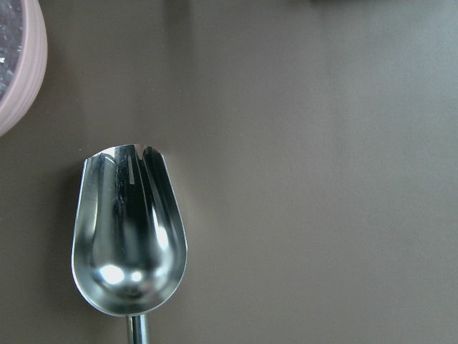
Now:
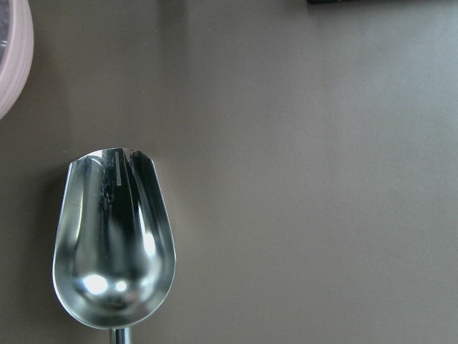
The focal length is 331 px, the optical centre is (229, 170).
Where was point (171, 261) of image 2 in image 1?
[183, 252]
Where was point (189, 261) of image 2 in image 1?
[201, 252]
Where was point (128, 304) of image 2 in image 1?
[143, 293]
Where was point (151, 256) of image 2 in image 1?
[164, 248]
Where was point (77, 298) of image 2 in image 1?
[95, 287]
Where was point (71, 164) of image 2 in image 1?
[86, 160]
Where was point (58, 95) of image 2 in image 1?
[72, 96]
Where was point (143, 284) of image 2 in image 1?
[157, 274]
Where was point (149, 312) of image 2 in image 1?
[163, 299]
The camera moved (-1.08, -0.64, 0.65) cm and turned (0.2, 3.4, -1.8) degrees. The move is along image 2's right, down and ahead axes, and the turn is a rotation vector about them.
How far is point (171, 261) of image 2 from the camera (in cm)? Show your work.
Same point in image 1: (183, 252)
Lens distortion: small
Corrected for the turn = (183, 252) rotated by (-0.2, -3.4, 1.8) degrees = (160, 252)
Shift in x = 160 − 171 = -11 px
Pixels from centre = 160 − 229 = -69 px
Depth = (focal length × move right − pixels from centre × move ahead) ÷ shift = (331 × (-1.08) − (-69) × 0.65) ÷ (-11) = (-357.48 − (-44.85)) ÷ (-11) = -312.63 ÷ (-11) = 28.4 cm
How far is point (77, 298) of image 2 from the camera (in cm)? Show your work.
Same point in image 1: (95, 287)
Lens distortion: small
Corrected for the turn = (95, 287) rotated by (-0.2, -3.4, 1.8) degrees = (68, 287)
Shift in y = 287 − 298 = -11 px
Pixels from centre = 287 − 170 = 117 px
Depth = (focal length × move down − pixels from centre × move ahead) ÷ shift = (331 × (-0.64) − 117 × 0.65) ÷ (-11) = (-211.84 − 76.05) ÷ (-11) = -287.89 ÷ (-11) = 26.2 cm
